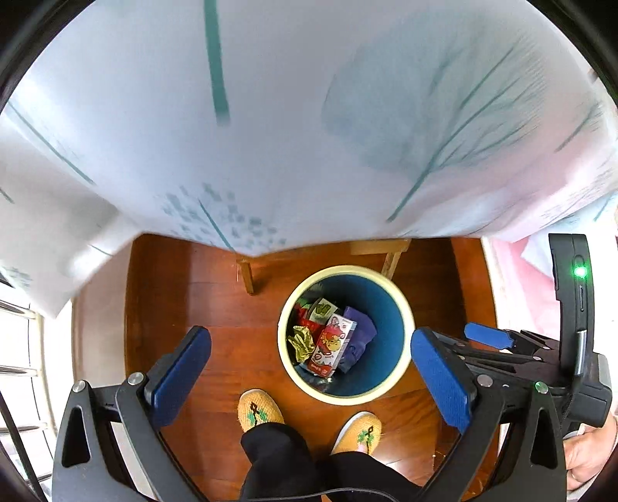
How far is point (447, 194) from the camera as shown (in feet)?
0.38

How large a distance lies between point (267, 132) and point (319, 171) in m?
0.03

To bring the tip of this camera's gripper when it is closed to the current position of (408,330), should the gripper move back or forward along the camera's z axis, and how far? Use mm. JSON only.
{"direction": "forward", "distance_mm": 260}

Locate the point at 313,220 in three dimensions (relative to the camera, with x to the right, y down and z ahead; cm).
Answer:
(0.3, -2.3, 13.2)

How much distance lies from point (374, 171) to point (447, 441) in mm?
885

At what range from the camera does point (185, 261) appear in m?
0.62

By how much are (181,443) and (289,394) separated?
1.230ft

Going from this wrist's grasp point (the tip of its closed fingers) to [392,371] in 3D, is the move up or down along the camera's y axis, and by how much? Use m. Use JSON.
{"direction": "down", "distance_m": 0.161}

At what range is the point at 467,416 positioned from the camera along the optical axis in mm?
52

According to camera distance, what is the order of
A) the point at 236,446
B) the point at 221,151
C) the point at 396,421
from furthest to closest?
1. the point at 396,421
2. the point at 236,446
3. the point at 221,151

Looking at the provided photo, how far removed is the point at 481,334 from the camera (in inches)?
7.13

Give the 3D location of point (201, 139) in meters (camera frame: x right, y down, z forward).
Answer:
(-0.036, -0.041, 0.067)

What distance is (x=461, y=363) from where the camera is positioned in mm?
72

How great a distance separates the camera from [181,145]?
2.63 inches

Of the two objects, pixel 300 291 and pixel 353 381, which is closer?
pixel 300 291

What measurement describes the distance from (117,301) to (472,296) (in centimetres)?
89.7

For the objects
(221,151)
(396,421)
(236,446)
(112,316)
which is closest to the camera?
(221,151)

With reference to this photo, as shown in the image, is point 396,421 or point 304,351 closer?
point 304,351

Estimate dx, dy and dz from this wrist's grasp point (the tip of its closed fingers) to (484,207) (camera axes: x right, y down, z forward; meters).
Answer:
(0.125, -0.072, 0.001)

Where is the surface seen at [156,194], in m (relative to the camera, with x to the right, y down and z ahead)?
(-0.070, -0.031, 0.091)

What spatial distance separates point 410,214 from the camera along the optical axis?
136 mm

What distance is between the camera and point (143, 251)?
23.40 inches

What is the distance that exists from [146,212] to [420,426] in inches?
32.09

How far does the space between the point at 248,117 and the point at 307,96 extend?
1.9 cm

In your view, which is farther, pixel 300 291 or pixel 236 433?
pixel 236 433

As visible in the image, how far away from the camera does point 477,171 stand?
93mm

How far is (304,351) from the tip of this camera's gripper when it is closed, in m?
0.36
